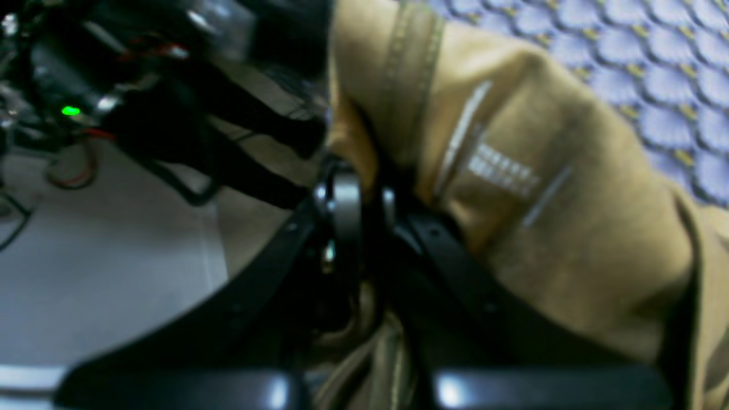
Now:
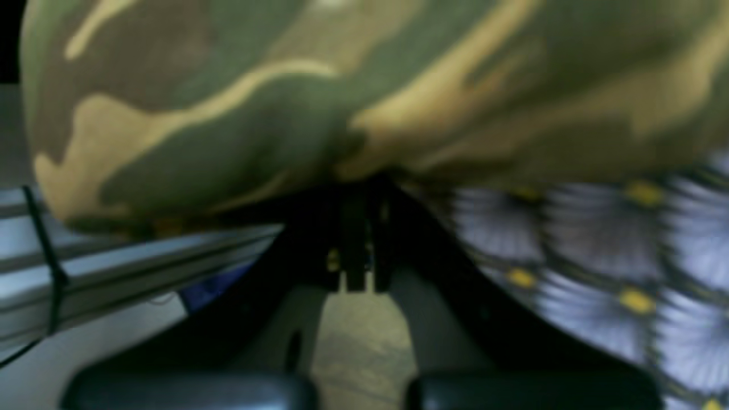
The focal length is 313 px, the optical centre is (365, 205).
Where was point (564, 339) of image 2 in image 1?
on the gripper
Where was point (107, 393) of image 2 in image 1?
on the gripper
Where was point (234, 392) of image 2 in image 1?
on the gripper
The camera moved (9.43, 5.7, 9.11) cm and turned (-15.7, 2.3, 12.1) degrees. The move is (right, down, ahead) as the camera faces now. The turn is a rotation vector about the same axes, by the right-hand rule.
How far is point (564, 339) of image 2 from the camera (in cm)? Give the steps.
Same point in image 1: it moves with the camera, so can't triangulate
Depth by eye ~ 5.1 cm
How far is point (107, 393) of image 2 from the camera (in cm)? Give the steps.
Same point in image 1: it moves with the camera, so can't triangulate
Depth by eye ~ 3.7 cm
